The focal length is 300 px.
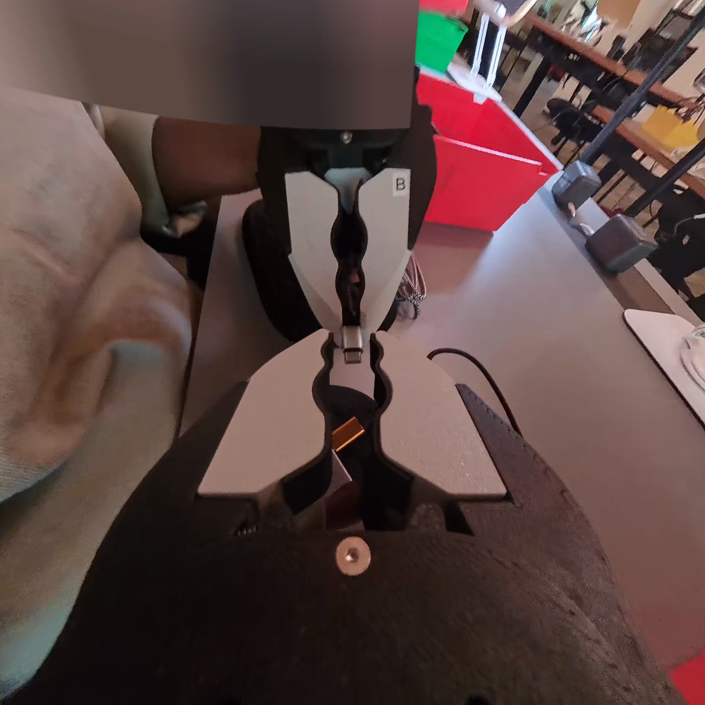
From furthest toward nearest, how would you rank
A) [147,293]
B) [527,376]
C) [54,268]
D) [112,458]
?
[527,376]
[147,293]
[112,458]
[54,268]

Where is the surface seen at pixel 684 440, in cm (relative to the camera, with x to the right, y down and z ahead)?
(36.3, 9.6, 32.3)

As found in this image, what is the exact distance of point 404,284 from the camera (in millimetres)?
306

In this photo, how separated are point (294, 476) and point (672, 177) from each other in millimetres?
1825

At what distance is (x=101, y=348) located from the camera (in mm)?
164

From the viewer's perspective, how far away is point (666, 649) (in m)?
0.202

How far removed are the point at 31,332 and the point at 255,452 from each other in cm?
13.0

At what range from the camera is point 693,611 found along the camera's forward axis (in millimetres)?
221

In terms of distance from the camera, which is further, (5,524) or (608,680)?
(5,524)

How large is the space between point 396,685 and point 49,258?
19.9cm

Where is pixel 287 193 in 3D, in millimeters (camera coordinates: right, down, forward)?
(-33, -81, 151)

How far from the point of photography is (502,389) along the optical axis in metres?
0.285

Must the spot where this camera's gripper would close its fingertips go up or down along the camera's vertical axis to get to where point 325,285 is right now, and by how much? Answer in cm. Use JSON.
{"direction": "up", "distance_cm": 2.7}

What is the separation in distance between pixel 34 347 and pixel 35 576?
0.388 ft

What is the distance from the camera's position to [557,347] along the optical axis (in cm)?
34.6

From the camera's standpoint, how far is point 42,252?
0.136m

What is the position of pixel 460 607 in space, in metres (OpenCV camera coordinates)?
(0.016, 0.038, 0.044)

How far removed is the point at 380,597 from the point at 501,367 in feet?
0.970

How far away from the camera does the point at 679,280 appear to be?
1.781 meters

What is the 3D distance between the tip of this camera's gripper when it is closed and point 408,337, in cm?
15.1

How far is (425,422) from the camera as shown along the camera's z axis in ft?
0.265

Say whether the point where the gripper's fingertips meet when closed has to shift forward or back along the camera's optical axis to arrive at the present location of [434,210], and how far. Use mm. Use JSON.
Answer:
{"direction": "forward", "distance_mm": 246}

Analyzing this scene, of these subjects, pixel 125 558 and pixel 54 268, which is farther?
pixel 54 268

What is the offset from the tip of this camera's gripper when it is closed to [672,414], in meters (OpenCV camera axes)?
(0.371, 0.079, 0.198)

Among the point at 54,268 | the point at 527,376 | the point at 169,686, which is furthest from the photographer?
the point at 527,376

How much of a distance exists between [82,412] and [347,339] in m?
0.137

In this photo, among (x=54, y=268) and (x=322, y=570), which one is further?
(x=54, y=268)
